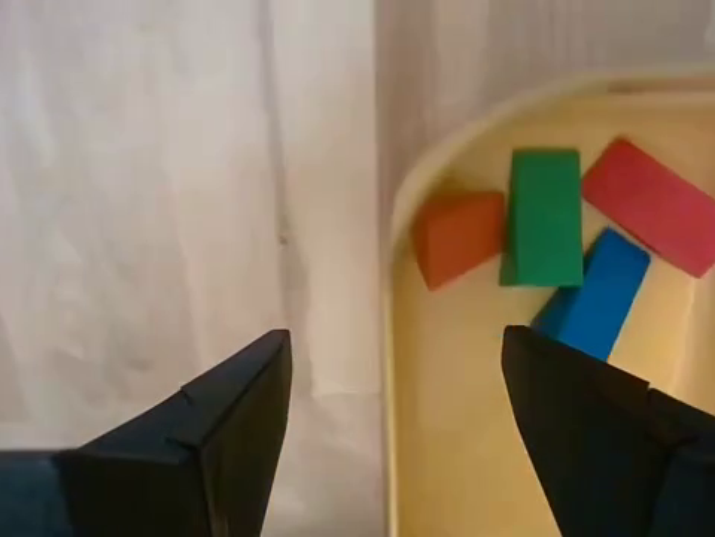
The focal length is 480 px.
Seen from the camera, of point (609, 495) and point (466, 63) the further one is point (466, 63).
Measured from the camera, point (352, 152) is 216 millimetres away.
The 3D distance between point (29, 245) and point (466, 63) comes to 216 millimetres.
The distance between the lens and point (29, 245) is 222 millimetres.
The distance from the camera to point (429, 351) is 251 millimetres.
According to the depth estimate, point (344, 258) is 232 millimetres from the camera.
